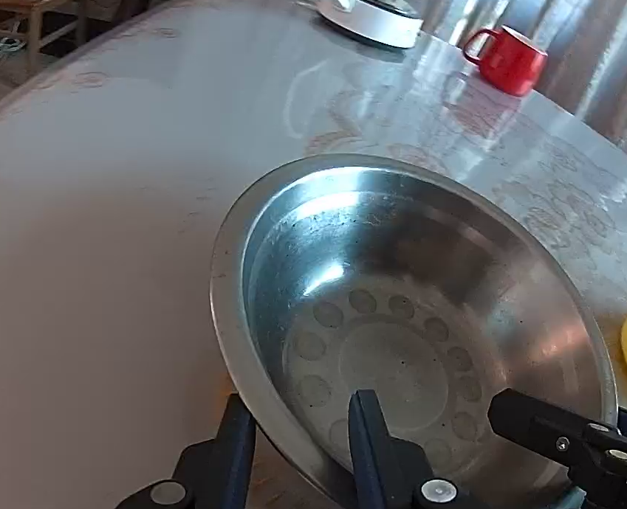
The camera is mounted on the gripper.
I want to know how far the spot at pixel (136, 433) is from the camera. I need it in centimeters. Depth: 14.1 centimeters.
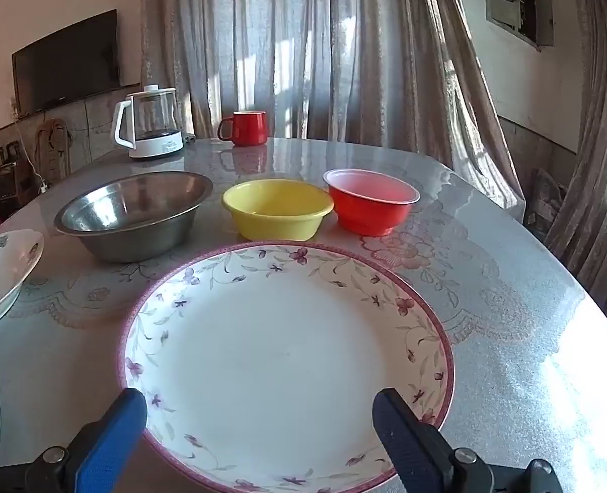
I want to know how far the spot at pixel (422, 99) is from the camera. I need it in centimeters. Depth: 154.4 centimeters.
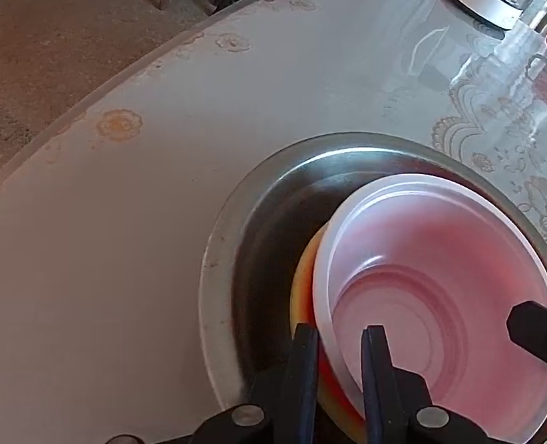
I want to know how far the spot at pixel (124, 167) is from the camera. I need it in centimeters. Depth: 19.9 centimeters.
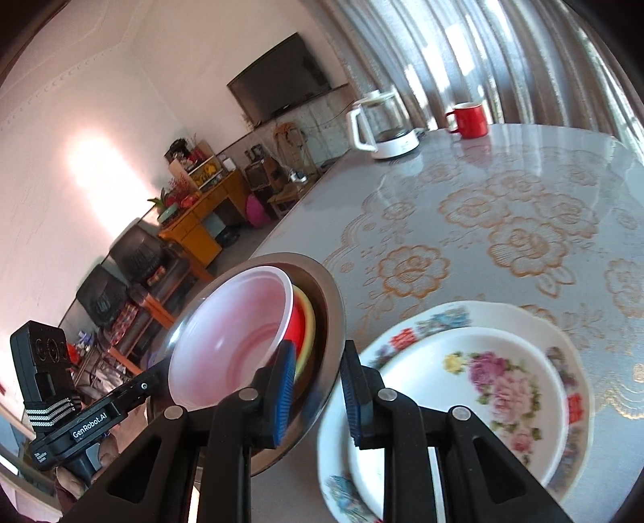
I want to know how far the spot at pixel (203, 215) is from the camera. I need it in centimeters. Depth: 246.2 centimeters.
